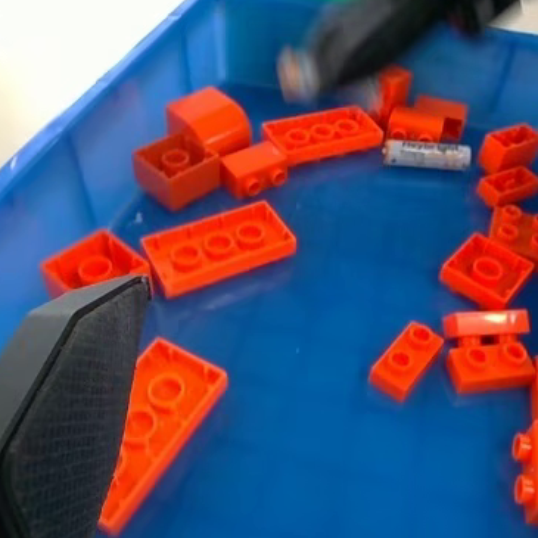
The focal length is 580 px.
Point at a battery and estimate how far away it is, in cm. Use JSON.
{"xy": [416, 154], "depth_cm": 30.6}
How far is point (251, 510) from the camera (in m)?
0.181
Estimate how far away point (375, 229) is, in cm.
27.6
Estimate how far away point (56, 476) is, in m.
0.066
